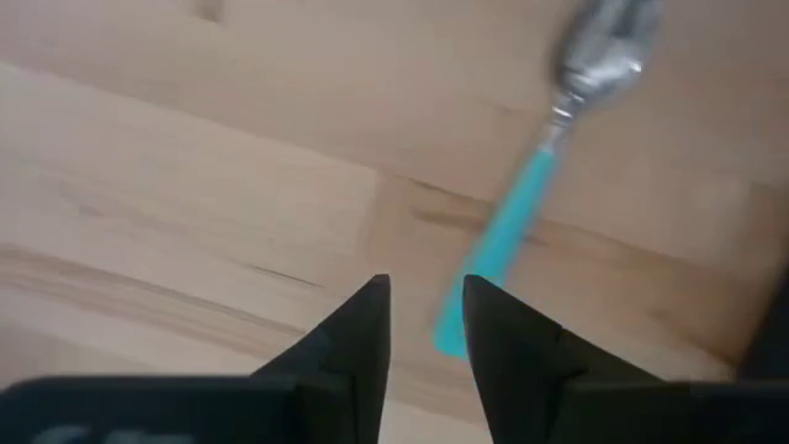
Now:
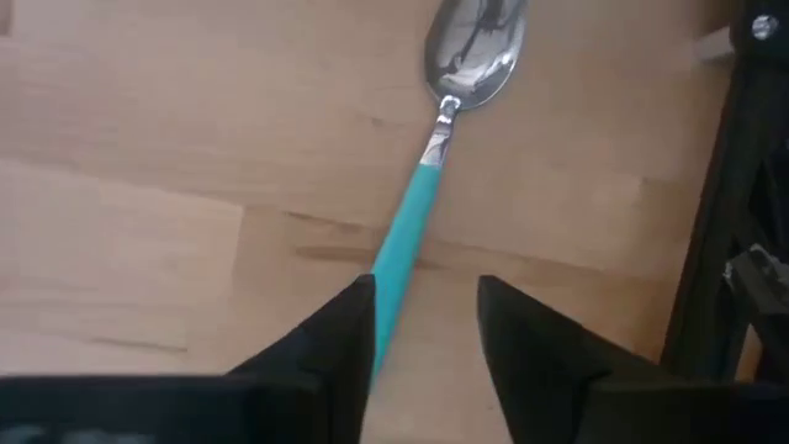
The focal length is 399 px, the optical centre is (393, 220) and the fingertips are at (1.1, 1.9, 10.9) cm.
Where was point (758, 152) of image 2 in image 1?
out of view
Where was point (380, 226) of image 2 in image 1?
[493, 201]
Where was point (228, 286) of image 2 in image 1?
[360, 238]
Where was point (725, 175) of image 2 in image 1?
out of view
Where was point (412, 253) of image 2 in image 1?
[515, 233]
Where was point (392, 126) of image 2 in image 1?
[518, 115]
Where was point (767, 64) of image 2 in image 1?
out of view
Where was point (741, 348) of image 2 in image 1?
out of view
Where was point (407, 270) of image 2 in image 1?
[509, 247]
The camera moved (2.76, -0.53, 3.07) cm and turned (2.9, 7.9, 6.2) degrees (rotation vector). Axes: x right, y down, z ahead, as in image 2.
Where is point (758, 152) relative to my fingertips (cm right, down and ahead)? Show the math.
Match in image 1: out of view, so can't triangulate
Depth by eye ≈ 16.4 cm
Right of the camera ≈ 15.3 cm
Down from the camera ≈ -2.8 cm
Offset = (right, down, depth) - fingertips = (15.3, -2.8, 16.4) - (1.1, 1.9, 10.9) = (14.2, -4.7, 5.5) cm
Would closing now pinch that exact spot? no
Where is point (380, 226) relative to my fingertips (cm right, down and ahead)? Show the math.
Match in image 1: (493, 201)
Lens distortion: small
Without the rotation = (493, 201) rotated by (-2.9, -7.9, -6.2) degrees = (435, 214)
Shift in x = 435 - 380 = 55 px
Pixels from centre = 435 - 393 = 42 px
Depth = (focal length × move right - pixels from centre × move ahead) / shift = (399 × 2.76 - 42 × 3.07) / 55 = (1101.24 - 128.94) / 55 = 972.3 / 55 = 17.7 cm
Right of the camera = (x - centre x) × depth / focal length = (380 - 393) × 17.7 / 399 = -0.6 cm
Down from the camera = (y - centre y) × depth / focal length = (226 - 220) × 17.7 / 399 = 0.3 cm
Offset = (right, down, depth) - fingertips = (-0.6, 0.3, 17.7) - (1.1, 1.9, 10.9) = (-1.7, -1.6, 6.8) cm
Would closing now pinch that exact spot? no
